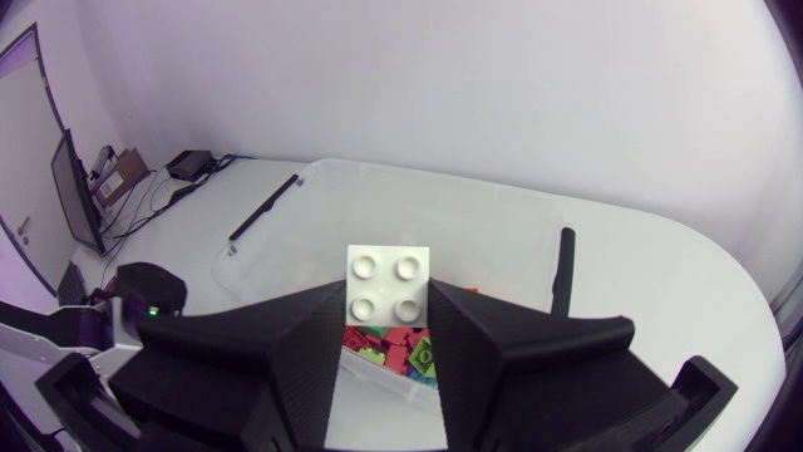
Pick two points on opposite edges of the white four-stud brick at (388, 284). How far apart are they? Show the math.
True size: about 3.1 cm
Opposite edges: (388, 246), (388, 327)
Size in pixels = 327 - 246 = 81 px
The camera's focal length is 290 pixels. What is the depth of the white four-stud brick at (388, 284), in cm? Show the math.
Distance = focal length * true size / size in pixels = 290 * 3.1 / 81 = 11.1 cm
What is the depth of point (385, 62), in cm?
45.5
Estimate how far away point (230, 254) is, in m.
0.241
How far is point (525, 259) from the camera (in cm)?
25.8
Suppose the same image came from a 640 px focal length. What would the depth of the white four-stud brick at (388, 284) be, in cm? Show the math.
Distance = focal length * true size / size in pixels = 640 * 3.1 / 81 = 24.5 cm
